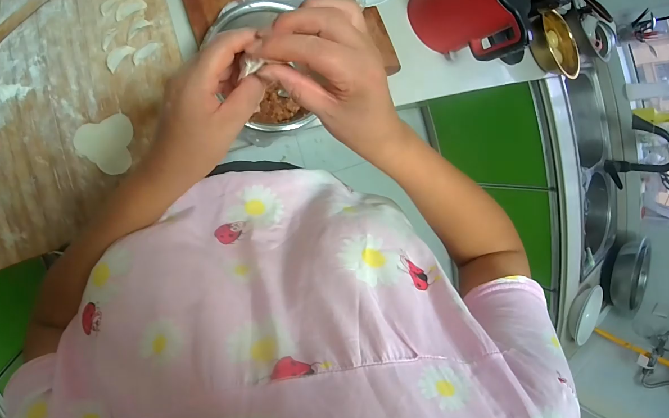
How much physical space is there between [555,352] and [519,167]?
7.948 ft

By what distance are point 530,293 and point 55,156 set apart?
625mm

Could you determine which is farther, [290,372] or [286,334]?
[286,334]

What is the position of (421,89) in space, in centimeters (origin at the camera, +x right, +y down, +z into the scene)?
(18.3, -23.5, 64.9)

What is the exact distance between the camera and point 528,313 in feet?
0.833

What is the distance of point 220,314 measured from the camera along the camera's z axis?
20.4 cm

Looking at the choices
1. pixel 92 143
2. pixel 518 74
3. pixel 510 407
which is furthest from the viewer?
pixel 518 74

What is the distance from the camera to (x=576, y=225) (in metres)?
0.893

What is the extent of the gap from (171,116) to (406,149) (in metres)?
0.186

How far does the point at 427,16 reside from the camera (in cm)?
59.8

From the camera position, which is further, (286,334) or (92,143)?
(92,143)

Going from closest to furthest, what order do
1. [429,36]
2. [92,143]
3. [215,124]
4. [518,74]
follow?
[215,124] < [92,143] < [429,36] < [518,74]

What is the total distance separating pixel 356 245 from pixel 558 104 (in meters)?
0.933

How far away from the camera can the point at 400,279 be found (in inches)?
10.12

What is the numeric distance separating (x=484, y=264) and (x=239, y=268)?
0.797ft

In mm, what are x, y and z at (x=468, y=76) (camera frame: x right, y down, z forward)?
(308, -286, 686)

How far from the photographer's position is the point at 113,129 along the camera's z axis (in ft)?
1.364

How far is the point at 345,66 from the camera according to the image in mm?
205

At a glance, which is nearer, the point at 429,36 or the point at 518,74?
the point at 429,36

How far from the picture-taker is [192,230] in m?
0.262

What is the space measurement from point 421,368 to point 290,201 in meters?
0.205

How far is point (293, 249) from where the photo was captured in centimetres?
28.2

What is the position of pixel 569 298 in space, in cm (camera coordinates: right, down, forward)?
(80.5, 28.1, 92.6)
